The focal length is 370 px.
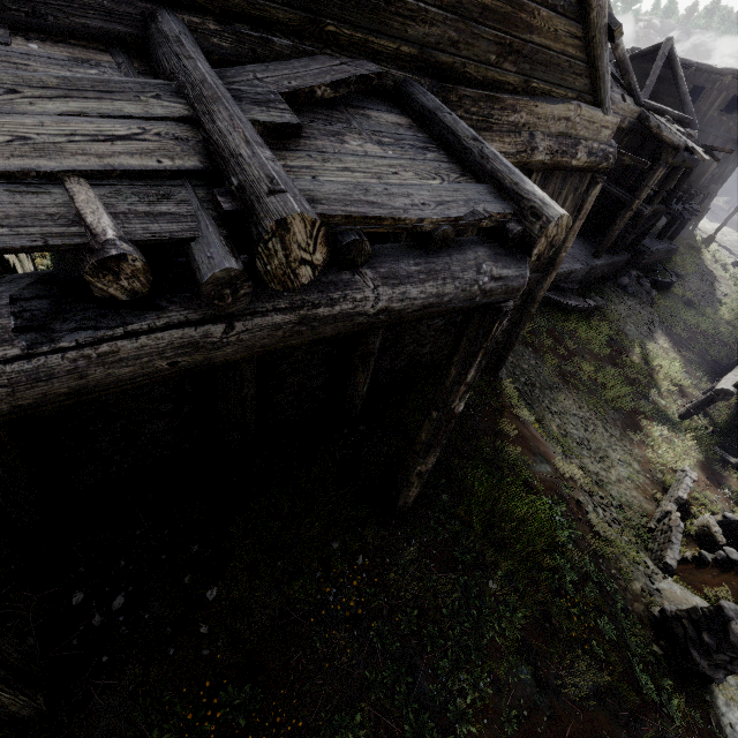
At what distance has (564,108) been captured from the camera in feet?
17.2

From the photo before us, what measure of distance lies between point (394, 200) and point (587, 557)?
6.70m

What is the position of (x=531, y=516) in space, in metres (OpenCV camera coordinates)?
(2.85, 2.59, 6.50)

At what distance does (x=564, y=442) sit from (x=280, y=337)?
1135cm

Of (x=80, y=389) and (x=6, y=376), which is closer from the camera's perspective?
(x=6, y=376)

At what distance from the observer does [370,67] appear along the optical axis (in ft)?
10.4

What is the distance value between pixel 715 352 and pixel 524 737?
23933 mm

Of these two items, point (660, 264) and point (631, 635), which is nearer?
point (631, 635)

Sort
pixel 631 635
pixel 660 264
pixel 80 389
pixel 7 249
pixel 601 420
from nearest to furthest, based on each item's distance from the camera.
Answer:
pixel 7 249
pixel 80 389
pixel 631 635
pixel 601 420
pixel 660 264

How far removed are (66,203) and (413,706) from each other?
5738 millimetres

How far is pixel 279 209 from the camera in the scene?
178cm

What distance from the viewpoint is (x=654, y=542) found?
9.60 m

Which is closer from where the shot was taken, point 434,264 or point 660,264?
point 434,264

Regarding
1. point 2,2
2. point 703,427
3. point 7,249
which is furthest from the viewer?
point 703,427

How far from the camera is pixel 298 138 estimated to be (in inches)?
104

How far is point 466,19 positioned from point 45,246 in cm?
446

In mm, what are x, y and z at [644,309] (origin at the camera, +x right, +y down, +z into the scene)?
(14988, -3236, 20109)

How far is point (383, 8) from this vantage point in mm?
3338

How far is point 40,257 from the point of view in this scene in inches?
337

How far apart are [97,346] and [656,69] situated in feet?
100.0

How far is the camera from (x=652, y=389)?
50.2 ft

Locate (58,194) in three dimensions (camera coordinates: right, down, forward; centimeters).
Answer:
(-138, -78, 164)

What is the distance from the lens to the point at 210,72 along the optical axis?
7.80 feet
